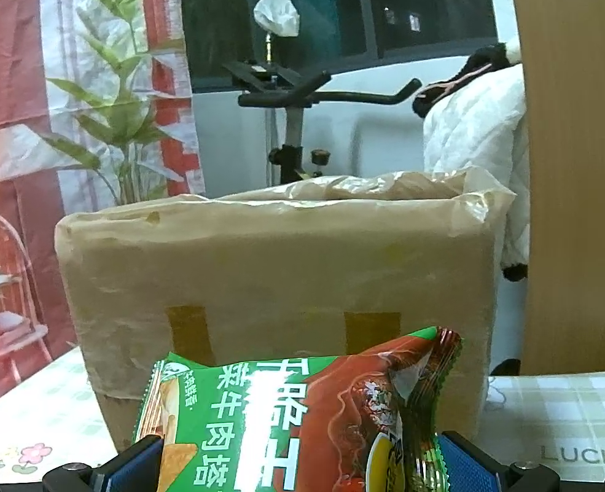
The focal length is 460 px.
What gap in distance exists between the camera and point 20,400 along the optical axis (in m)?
0.521

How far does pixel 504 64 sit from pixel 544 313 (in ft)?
1.619

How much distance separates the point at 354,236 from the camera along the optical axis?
218 millimetres

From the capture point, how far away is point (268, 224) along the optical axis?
234 millimetres

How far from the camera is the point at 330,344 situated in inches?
9.32

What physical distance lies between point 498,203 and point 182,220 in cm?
16.7

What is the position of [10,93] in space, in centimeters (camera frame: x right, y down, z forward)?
(-65.0, -38.0, 84.8)

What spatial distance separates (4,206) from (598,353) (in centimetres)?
115.6

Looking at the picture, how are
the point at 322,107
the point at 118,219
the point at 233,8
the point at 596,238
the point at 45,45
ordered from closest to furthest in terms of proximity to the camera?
the point at 118,219 < the point at 596,238 < the point at 45,45 < the point at 322,107 < the point at 233,8

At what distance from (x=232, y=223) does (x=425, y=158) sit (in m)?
0.743

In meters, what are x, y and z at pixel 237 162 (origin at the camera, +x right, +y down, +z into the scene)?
(-0.243, -0.319, 1.703)

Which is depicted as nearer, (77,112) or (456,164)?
(456,164)

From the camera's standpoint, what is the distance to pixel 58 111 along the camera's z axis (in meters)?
0.937

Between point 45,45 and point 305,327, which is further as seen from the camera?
point 45,45

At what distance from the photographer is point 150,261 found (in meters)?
0.266

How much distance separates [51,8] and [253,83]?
60.7cm

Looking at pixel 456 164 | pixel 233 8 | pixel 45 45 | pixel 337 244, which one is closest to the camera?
pixel 337 244

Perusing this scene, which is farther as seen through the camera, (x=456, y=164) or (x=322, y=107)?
(x=322, y=107)

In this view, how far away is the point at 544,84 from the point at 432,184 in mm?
286

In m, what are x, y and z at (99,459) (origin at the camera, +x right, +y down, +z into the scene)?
(-0.204, 0.203, 0.386)

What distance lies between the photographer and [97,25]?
38.21 inches

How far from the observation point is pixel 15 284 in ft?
2.943

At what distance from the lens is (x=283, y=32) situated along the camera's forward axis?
1.672 metres
